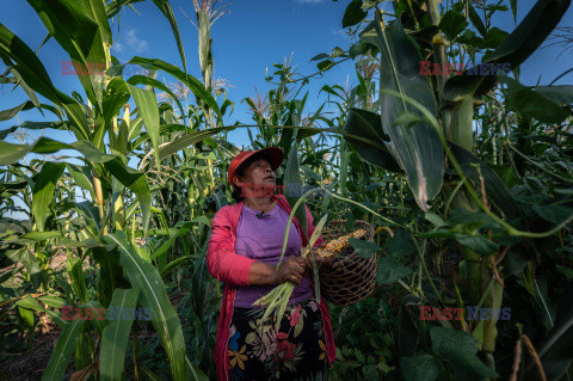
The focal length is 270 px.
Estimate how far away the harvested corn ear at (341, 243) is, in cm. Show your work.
Endpoints: (319, 256), (363, 229)
Actual span ~ 17.2 cm
Span in pixels = sqrt((363 - 319)**2 + (256 - 229)**2) = 52 px
Depth = focal length * actual span / span in pixels = 270 * 17.2 / 52 = 89.3 cm
